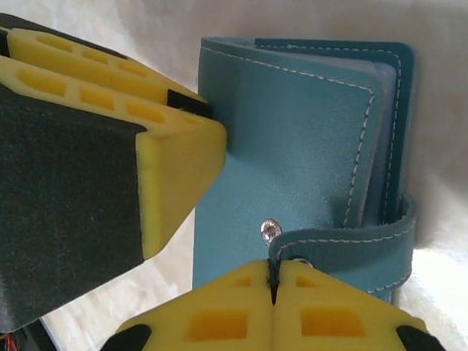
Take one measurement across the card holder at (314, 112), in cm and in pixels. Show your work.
Actual size: about 5.5 cm
Edges: (226, 166), (402, 171)
Size in the image = sqrt((402 - 226)^2 + (171 - 166)^2) = 176 px
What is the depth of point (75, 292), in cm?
9.2
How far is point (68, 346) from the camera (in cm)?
30.4
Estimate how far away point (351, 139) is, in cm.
9.5
